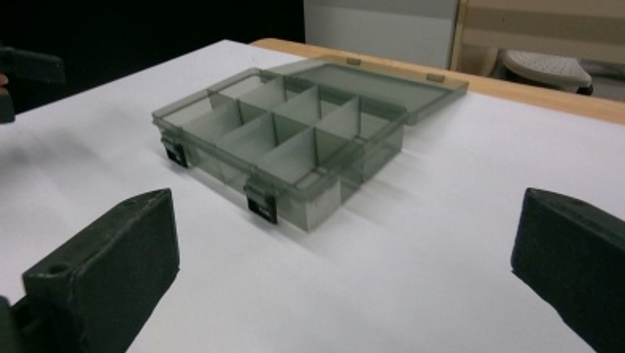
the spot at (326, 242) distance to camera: 23.1 cm
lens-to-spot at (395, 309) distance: 18.7 cm
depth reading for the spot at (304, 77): 43.5 cm
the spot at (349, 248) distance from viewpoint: 22.5 cm
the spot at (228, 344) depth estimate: 18.2 cm
